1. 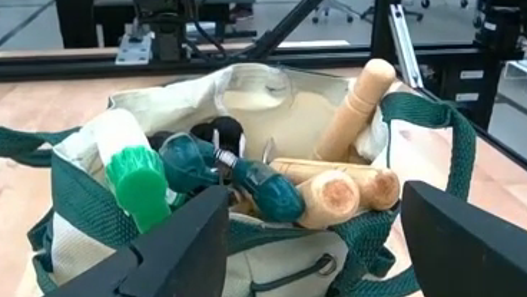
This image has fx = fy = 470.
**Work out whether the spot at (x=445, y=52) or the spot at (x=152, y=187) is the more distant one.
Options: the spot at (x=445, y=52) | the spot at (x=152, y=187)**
the spot at (x=445, y=52)

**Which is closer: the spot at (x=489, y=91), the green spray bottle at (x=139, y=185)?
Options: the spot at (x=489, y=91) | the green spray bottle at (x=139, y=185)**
the green spray bottle at (x=139, y=185)

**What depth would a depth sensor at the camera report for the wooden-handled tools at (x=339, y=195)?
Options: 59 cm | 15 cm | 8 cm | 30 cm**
15 cm

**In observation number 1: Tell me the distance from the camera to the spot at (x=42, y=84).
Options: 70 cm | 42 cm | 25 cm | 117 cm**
70 cm

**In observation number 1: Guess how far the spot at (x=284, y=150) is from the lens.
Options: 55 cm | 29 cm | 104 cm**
29 cm

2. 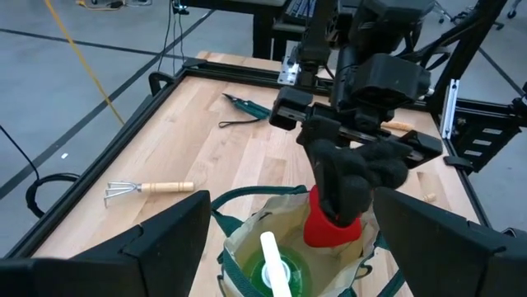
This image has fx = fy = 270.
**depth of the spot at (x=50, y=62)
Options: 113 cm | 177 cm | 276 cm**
276 cm

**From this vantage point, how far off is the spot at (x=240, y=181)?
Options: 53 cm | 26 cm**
53 cm

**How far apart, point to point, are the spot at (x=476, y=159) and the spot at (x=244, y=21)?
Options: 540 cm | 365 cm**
365 cm

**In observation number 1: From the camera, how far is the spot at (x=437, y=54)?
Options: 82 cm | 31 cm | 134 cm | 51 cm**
82 cm

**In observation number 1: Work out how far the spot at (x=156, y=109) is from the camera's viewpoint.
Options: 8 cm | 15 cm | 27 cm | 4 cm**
27 cm

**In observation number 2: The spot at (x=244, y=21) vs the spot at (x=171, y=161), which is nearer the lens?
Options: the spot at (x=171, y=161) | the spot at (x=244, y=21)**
the spot at (x=171, y=161)

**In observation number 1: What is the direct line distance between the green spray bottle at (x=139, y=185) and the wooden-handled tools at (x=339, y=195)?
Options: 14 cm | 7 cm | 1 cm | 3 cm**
7 cm

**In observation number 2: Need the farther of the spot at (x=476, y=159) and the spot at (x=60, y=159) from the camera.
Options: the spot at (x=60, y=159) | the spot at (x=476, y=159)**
the spot at (x=60, y=159)

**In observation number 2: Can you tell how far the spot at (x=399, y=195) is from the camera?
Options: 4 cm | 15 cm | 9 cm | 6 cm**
9 cm

